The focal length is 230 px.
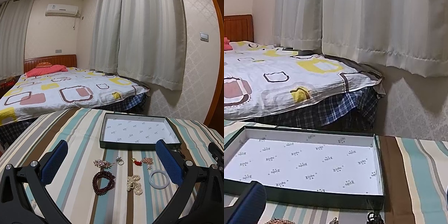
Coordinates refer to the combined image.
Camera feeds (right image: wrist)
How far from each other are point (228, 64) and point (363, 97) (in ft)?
2.795

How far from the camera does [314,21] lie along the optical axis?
1.434 m

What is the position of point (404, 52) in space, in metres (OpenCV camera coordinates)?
(0.310, -0.276, 0.975)

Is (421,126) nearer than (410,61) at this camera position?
No

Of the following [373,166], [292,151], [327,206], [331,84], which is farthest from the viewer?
[331,84]

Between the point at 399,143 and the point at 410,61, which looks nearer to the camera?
the point at 399,143

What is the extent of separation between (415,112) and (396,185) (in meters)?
0.722

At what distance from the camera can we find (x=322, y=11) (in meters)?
1.415

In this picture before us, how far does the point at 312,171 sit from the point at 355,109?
617 mm

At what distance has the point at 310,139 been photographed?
1.779 ft

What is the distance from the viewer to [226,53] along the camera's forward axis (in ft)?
5.752

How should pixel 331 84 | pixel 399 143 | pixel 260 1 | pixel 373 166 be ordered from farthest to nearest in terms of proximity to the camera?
pixel 260 1 → pixel 331 84 → pixel 399 143 → pixel 373 166

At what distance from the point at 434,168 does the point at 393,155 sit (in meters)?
0.100

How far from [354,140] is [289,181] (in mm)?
196

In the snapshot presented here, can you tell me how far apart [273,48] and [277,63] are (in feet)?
2.827

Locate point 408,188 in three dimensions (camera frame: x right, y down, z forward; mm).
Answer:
(137, 146, 394)

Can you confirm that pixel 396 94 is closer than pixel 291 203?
No

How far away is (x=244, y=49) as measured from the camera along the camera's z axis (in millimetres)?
2064

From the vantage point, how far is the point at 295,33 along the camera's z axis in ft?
4.881

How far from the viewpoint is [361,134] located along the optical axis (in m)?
0.538

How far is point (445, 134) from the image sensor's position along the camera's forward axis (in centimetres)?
94.2

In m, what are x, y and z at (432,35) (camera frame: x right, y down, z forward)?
(0.379, -0.312, 0.806)

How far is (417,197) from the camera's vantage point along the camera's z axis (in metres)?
0.370
